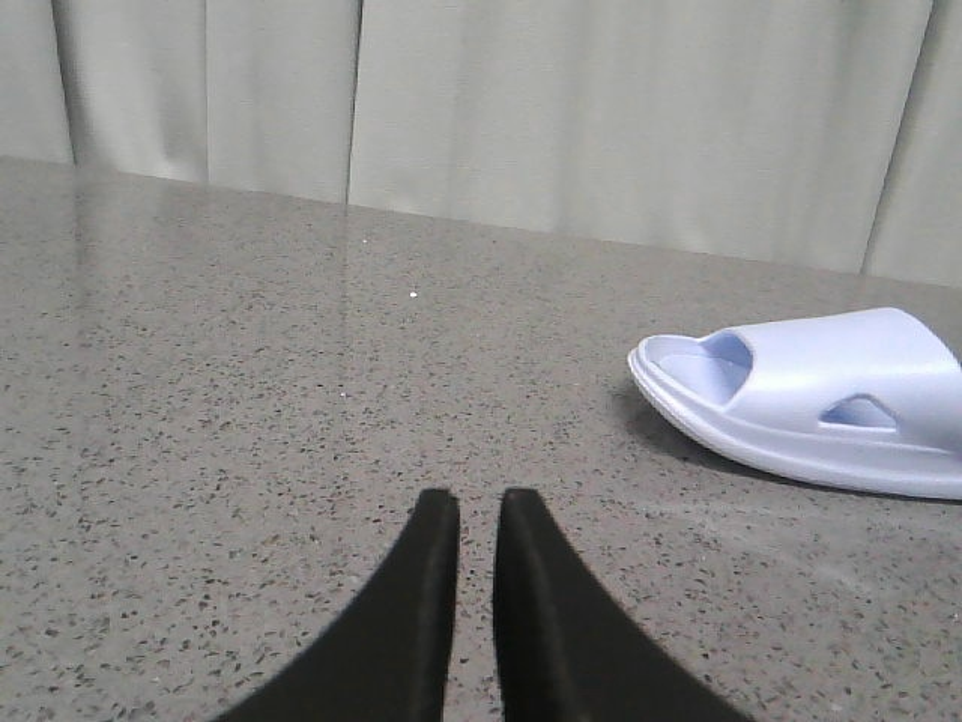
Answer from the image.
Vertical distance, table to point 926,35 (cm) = 18.7
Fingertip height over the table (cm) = 8.9
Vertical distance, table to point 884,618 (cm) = 0.0
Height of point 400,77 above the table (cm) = 10.9
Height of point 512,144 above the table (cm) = 6.8
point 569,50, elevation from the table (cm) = 14.4
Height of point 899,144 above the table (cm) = 10.6
